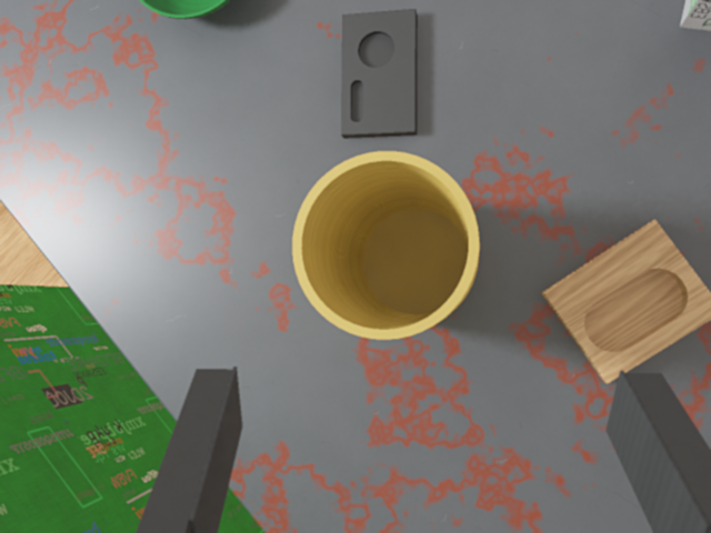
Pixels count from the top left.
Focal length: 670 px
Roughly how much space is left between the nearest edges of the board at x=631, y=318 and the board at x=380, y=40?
11.7 cm
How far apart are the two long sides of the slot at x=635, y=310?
2.9 cm
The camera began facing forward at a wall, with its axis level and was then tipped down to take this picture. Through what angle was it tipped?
78°
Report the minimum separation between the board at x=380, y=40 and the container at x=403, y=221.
4.0 cm
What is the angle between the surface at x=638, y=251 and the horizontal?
0°
